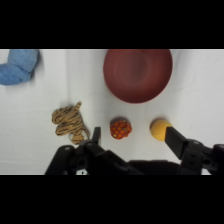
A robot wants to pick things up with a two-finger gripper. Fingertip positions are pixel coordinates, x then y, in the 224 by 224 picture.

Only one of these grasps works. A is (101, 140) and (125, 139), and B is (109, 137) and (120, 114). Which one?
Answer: B

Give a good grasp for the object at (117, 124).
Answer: [[108, 129], [133, 127]]

